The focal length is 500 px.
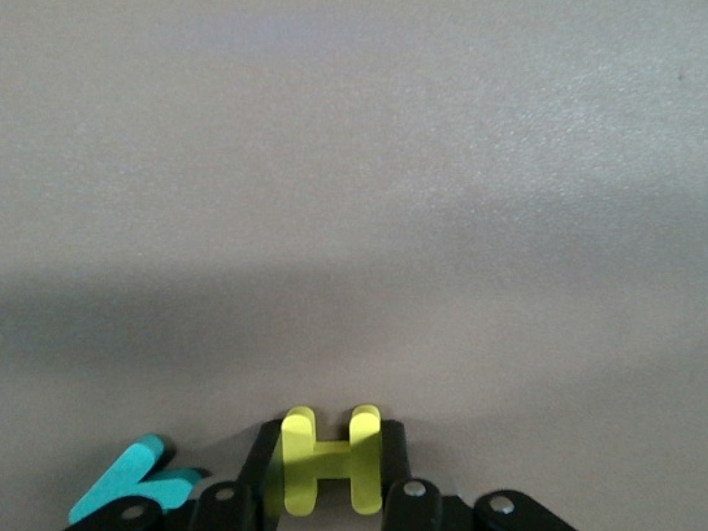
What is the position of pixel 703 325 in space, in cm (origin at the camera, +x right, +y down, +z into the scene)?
(11.0, 1.9, 15.4)

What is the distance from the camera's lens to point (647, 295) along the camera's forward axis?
0.504 ft

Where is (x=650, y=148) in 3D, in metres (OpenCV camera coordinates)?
(0.090, -0.036, 0.150)

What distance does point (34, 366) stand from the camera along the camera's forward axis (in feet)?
0.514

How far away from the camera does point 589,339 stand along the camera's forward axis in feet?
0.508

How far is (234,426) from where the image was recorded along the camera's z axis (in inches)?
6.21

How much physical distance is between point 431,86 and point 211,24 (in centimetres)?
6.8

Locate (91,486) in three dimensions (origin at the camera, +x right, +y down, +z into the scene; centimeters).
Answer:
(-8.3, 7.0, 16.0)

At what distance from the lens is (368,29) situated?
0.148 meters

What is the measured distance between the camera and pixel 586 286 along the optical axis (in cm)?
15.3

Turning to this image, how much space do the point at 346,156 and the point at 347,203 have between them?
14 mm

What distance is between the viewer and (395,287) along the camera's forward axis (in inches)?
6.05

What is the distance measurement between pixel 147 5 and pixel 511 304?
0.461ft

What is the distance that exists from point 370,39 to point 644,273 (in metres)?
0.110

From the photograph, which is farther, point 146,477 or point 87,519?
point 146,477

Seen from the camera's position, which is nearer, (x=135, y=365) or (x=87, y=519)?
(x=87, y=519)

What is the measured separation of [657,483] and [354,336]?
10.9 centimetres

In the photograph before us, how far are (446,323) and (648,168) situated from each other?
0.256 feet

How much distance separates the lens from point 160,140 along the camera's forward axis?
0.494 feet

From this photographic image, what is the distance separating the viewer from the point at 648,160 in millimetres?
150
